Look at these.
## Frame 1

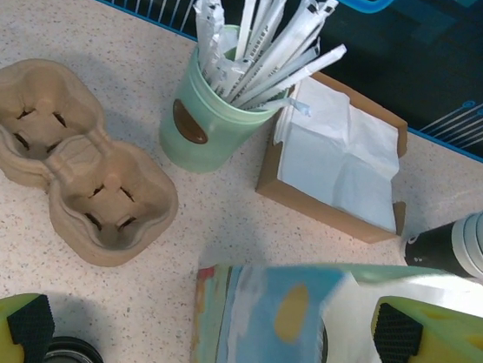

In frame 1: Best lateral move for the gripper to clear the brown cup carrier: right.
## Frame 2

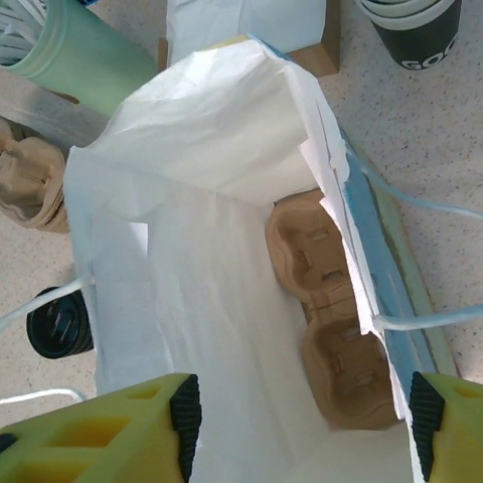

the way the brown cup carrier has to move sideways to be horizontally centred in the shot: left.
